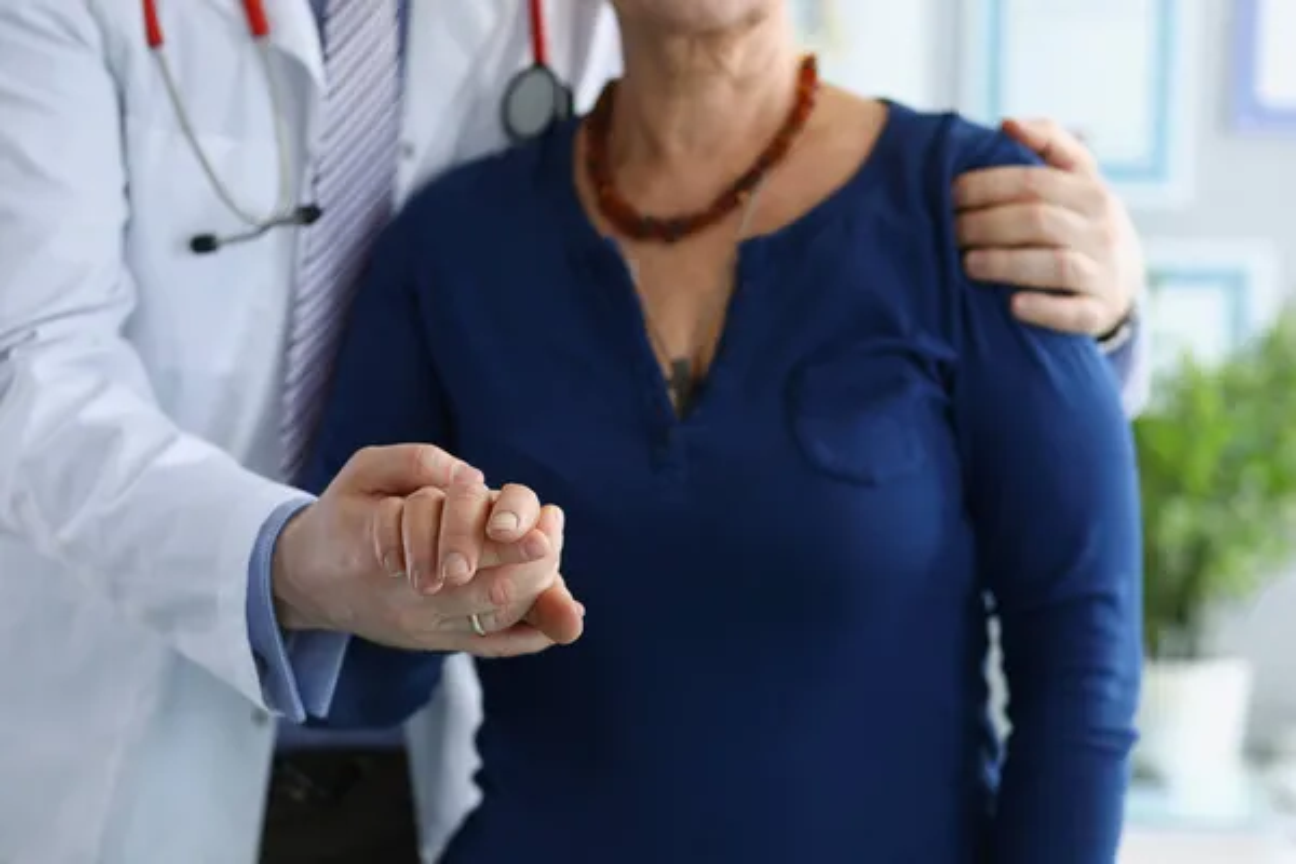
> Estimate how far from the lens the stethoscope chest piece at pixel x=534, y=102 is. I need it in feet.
About 6.1 feet
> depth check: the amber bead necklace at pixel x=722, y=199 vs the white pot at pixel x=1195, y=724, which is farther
The white pot
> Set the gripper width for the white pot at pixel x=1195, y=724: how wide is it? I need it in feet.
About 0.4 feet
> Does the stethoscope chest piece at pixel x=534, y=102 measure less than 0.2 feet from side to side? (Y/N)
Y
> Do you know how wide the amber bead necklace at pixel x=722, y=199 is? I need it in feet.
About 0.5 feet
